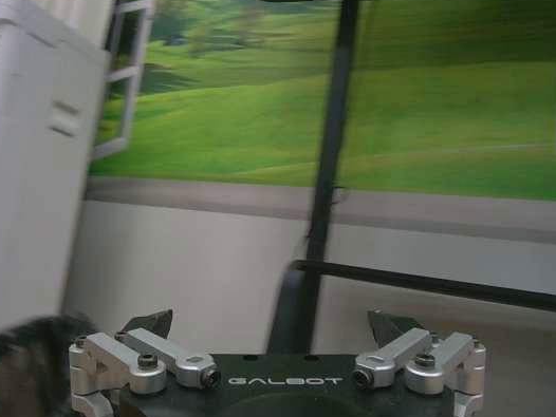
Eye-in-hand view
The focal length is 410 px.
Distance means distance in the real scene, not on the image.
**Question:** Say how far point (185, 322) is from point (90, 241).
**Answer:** It comes to 46.4 cm.

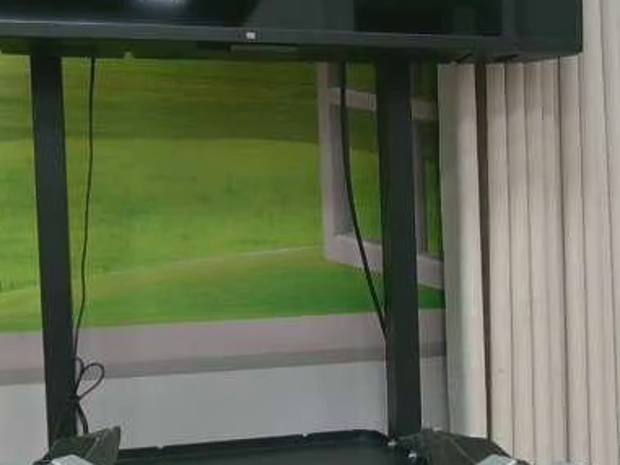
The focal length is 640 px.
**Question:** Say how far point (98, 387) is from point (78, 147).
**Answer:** It comes to 38.7 cm.

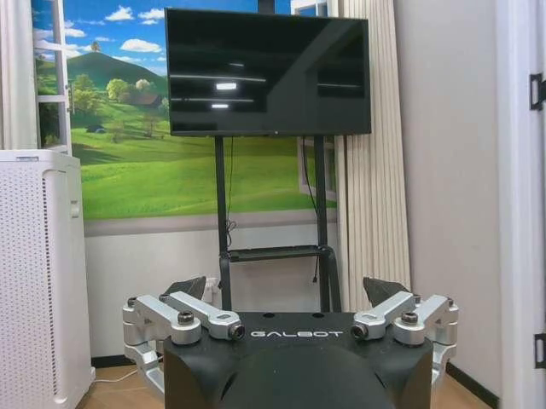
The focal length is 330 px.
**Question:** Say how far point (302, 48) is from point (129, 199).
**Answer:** It comes to 113.6 cm.

